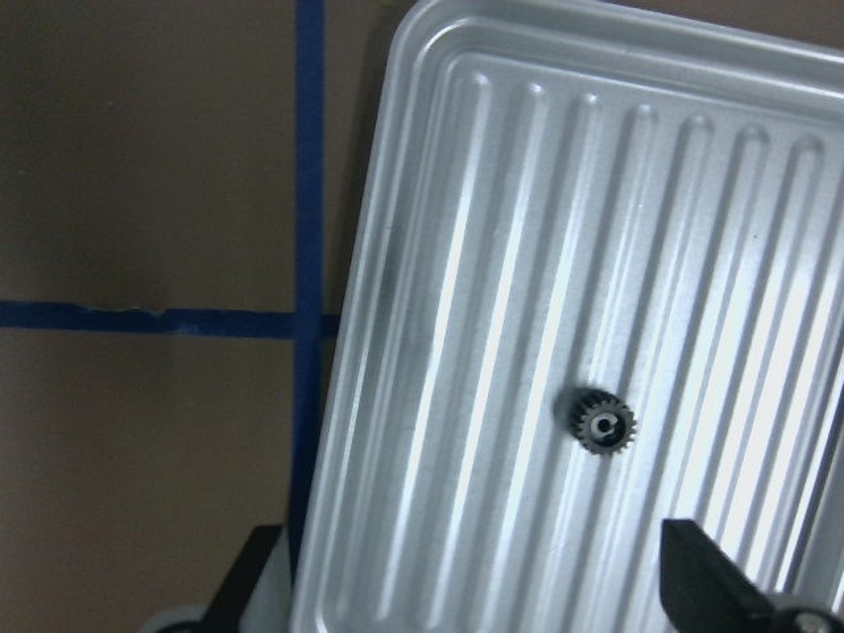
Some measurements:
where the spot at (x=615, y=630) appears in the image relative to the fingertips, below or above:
below
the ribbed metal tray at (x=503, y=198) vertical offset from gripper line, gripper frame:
9.3 centimeters up
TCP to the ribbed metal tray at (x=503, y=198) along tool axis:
6.8 centimeters
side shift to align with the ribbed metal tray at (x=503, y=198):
1.6 centimeters right
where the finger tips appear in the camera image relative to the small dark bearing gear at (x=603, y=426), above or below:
below
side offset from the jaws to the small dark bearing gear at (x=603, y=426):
5.2 centimeters right
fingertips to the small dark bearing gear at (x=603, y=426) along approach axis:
6.2 centimeters
